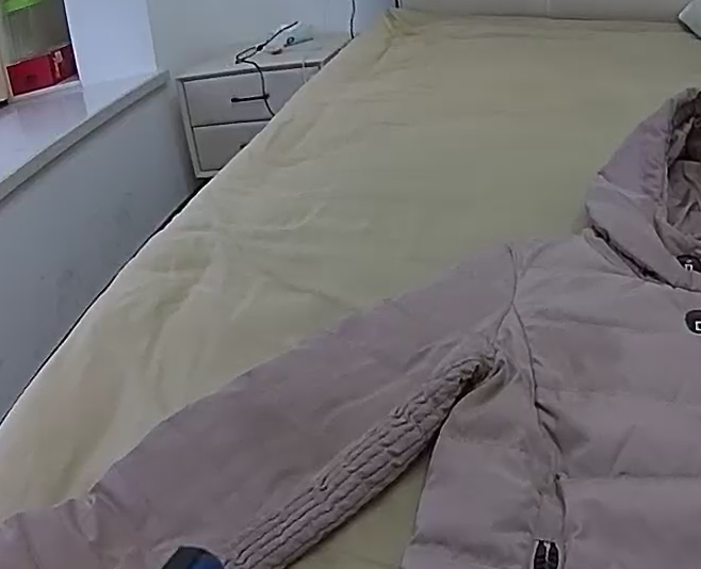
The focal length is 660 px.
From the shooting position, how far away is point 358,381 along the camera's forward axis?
443 mm

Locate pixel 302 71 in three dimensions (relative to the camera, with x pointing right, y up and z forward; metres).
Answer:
(-0.152, 0.589, 1.755)

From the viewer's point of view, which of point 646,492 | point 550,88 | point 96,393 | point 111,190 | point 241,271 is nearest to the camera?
point 646,492

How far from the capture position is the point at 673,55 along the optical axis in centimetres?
132.3

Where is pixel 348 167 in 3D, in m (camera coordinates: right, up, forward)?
(-0.005, 0.155, 0.864)

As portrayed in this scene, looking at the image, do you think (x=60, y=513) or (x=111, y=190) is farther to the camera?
(x=111, y=190)

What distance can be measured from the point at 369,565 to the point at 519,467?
10.4 centimetres

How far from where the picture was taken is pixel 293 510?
35.8 centimetres

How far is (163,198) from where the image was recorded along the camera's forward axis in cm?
185.3

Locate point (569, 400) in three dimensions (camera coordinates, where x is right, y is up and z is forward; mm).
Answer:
(141, -75, 401)

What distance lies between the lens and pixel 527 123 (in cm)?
94.7

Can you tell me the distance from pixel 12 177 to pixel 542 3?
140.2 centimetres

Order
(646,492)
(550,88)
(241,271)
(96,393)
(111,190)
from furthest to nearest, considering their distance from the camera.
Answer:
(111,190) > (550,88) > (241,271) > (96,393) > (646,492)

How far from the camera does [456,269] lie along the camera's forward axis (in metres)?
0.551

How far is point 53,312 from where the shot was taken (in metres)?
1.440

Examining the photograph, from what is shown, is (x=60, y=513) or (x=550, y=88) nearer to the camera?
(x=60, y=513)

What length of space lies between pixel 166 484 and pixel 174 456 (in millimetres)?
20

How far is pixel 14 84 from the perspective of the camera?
1.980 m

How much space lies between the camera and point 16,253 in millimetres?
1315

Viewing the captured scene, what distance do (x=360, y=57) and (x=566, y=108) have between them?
0.589 meters

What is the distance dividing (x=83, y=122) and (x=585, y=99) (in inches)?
45.88

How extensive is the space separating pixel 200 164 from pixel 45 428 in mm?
1582
